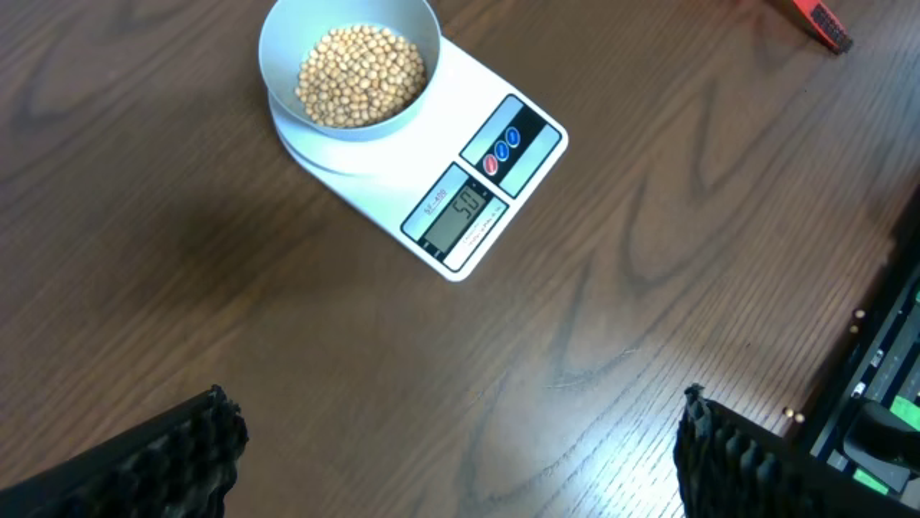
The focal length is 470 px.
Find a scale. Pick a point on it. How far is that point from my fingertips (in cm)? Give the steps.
Where the fingertips would meet: pixel (458, 424), depth ≈ 9.5 cm
Scale: pixel (439, 180), depth ≈ 35.6 cm
Ahead = object depth - fingertip depth = 35.6 - 9.5 = 26.1 cm
Right of the fingertips ≈ -1.8 cm
Down from the fingertips ≈ -9.3 cm
Total distance = √(ahead² + right² + down²) = √(26.1² + (-1.8)² + (-9.3)²) = 27.8 cm
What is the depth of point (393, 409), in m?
0.347
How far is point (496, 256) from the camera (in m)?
0.370
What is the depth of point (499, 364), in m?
0.356
